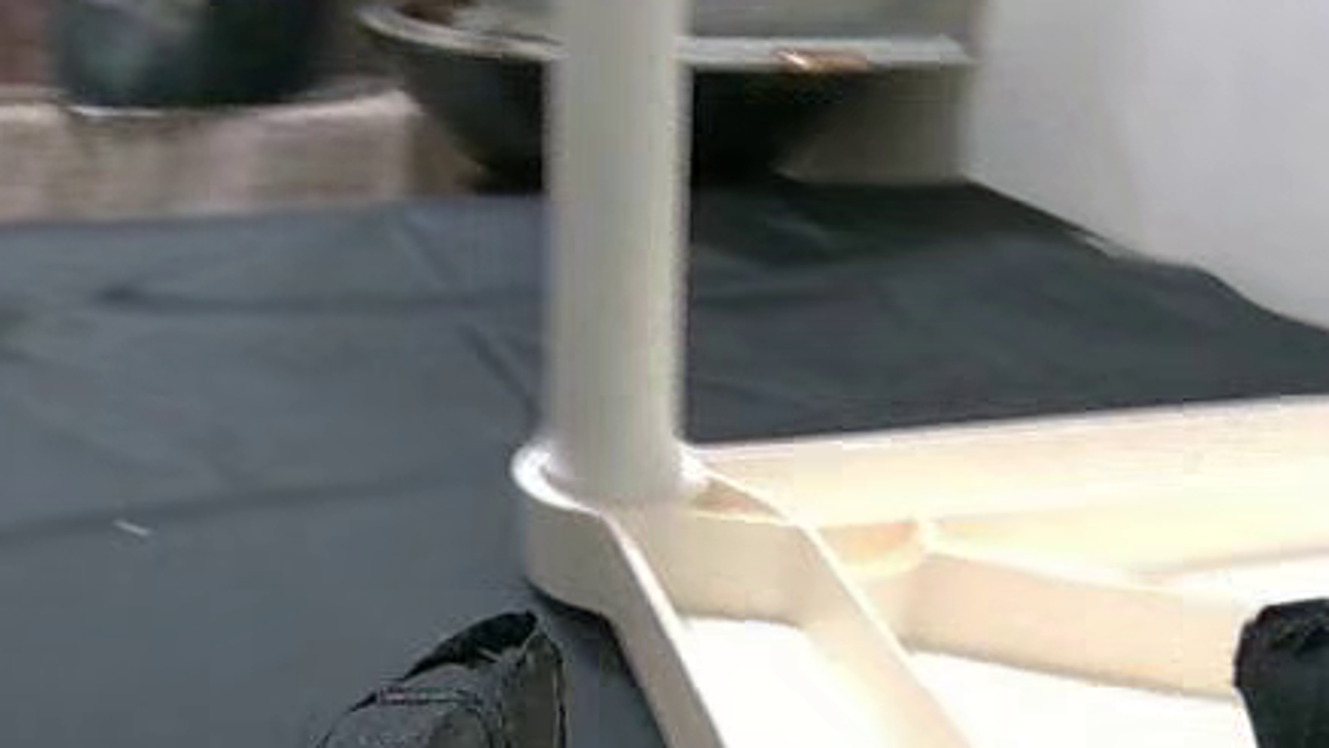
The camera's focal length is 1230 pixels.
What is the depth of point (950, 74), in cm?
91.7
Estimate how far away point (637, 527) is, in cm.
35.4
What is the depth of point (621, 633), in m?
0.348
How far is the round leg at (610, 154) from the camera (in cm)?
33.2
